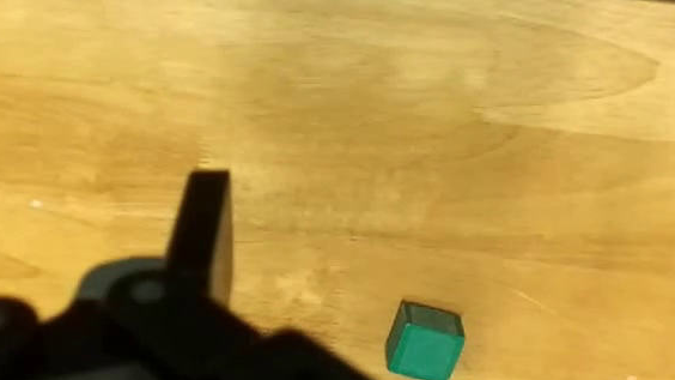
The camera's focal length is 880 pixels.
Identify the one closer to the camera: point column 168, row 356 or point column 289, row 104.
The closer one is point column 168, row 356.
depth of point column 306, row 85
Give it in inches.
17.8 inches or so.
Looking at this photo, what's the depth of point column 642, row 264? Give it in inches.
Depth: 19.4 inches.
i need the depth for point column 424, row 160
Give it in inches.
About 18.5 inches.
